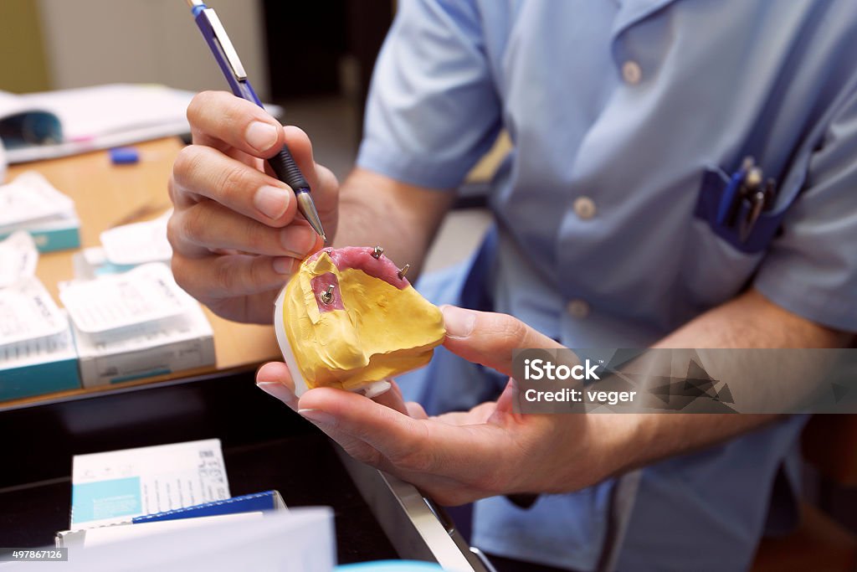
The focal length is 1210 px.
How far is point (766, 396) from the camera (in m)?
0.639
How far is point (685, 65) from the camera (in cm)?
63.8
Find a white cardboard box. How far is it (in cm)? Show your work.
Location: (146, 349)
Edge pixels: (79, 363), (212, 335)
Size in the image = sqrt((212 - 79)^2 + (363 - 335)^2) = 136 px
True size: about 6.1 cm
Distance from the camera = focal length * true size / size in the image = 1210 * 6.1 / 136 = 54.3 cm
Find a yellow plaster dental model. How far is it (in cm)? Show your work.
Location: (354, 322)
Edge pixels: (274, 316), (443, 328)
Size in the image = sqrt((443 - 274)^2 + (328 - 316)^2) = 169 px
True size: about 6.5 cm
Distance from the camera = focal length * true size / size in the image = 1210 * 6.5 / 169 = 46.5 cm
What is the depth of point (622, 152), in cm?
66.6
